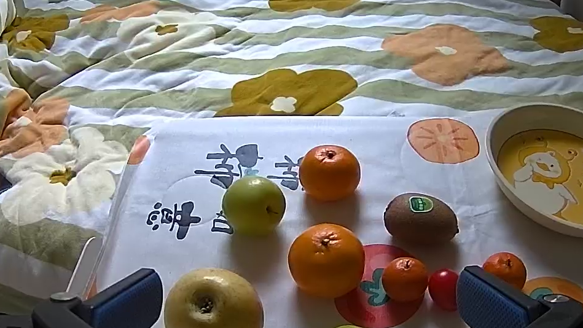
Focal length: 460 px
Query: To drop the kiwi out of the shot soonest, which way should the camera pan, right or left?
Result: left
Query: To list the yellow apple after the kiwi when naming things across the image from one edge to the other, which edge, left or right, do you begin at?
Result: right
